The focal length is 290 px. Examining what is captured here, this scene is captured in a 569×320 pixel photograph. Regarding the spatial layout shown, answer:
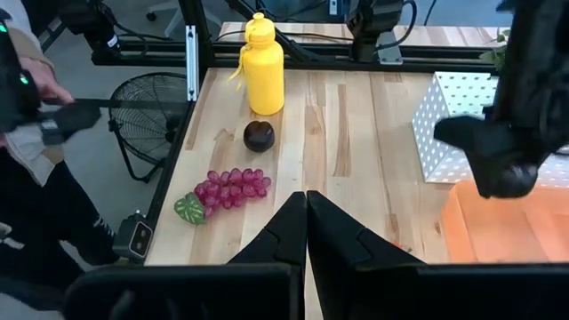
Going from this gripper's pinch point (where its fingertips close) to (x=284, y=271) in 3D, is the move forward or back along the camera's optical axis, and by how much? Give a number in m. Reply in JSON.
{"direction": "back", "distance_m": 0.075}

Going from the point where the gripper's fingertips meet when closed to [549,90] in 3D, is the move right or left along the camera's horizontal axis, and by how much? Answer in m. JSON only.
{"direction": "right", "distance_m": 0.239}

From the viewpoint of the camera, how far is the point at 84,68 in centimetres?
203.5

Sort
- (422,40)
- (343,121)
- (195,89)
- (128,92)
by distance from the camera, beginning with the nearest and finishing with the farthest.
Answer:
(343,121) → (195,89) → (422,40) → (128,92)

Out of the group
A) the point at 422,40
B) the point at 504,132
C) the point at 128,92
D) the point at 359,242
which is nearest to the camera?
the point at 359,242

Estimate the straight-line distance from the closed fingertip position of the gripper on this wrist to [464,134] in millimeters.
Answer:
247

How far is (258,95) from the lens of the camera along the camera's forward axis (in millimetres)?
550

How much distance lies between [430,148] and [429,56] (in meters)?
0.306

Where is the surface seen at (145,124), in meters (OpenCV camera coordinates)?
(-0.601, -0.149, 1.258)

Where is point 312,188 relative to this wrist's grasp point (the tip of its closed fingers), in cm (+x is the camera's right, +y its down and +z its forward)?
(4.0, 3.4, 38.6)

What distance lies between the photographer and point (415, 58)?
26.12 inches

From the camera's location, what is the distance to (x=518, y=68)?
0.918ft

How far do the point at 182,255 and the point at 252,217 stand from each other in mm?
119

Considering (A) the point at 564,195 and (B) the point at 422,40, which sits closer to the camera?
(A) the point at 564,195

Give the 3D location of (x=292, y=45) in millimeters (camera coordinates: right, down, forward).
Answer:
(21, -243, 626)

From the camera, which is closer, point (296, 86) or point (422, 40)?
point (296, 86)

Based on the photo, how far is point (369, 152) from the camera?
534mm

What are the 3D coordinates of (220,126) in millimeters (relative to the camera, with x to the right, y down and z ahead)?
(-126, -63, 578)

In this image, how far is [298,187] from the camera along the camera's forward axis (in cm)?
49.8

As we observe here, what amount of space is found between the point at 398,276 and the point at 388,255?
0.067ft

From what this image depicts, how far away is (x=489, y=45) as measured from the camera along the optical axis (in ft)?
2.272

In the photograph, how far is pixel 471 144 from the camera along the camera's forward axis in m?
0.278

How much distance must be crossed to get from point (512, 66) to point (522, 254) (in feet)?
0.983

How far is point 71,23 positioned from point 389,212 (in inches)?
28.65

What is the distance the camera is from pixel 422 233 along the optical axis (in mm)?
446

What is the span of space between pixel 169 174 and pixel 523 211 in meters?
0.595
